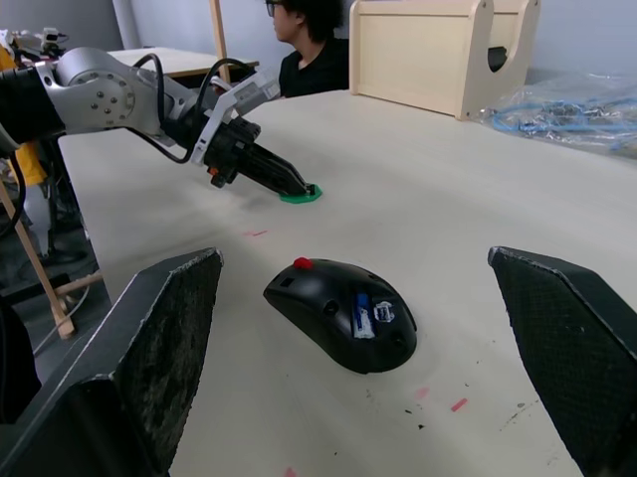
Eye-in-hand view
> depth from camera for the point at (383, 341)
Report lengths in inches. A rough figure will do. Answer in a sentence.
The point at (383, 341) has a depth from the camera of 9 inches.
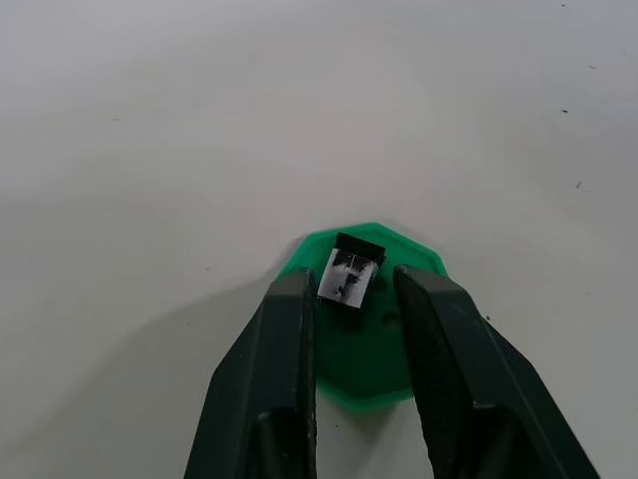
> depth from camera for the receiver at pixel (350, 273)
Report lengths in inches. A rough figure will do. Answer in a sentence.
The receiver at pixel (350, 273) has a depth from the camera of 4 inches.
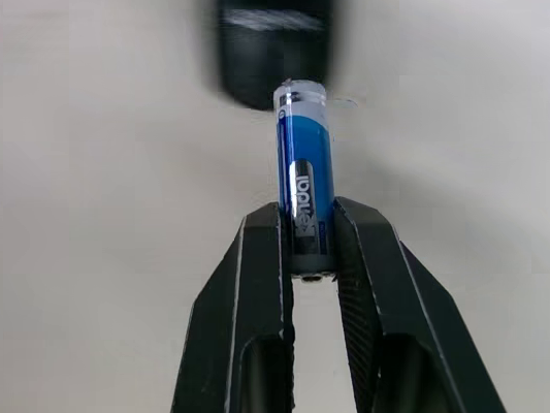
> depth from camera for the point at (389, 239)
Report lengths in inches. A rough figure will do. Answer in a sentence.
The point at (389, 239) has a depth from the camera of 3 inches.
